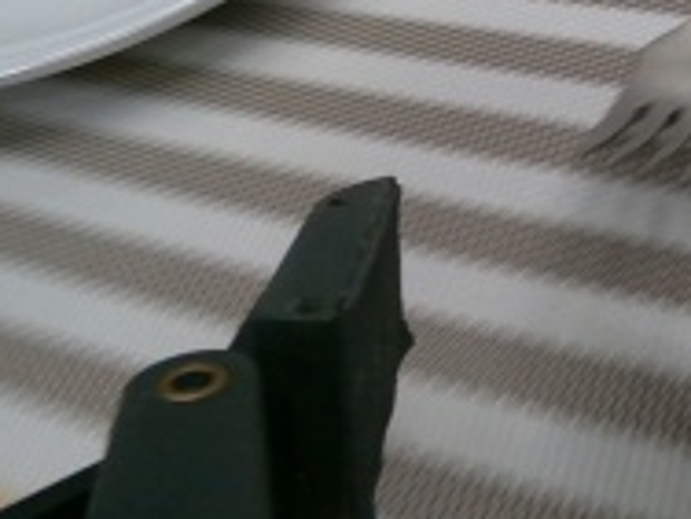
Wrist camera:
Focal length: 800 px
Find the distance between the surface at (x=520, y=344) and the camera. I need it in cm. Estimated at 12.7 centimetres.
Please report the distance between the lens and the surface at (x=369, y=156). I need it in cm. That's 15.7 centimetres.
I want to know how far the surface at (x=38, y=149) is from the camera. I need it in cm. I'd say 18.6 centimetres.
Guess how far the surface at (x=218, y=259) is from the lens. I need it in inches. The surface at (x=218, y=259) sits about 6.1 inches away.
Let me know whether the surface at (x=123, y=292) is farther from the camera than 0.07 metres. Yes
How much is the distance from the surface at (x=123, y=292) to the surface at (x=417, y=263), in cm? Estimated: 5.5 centimetres.
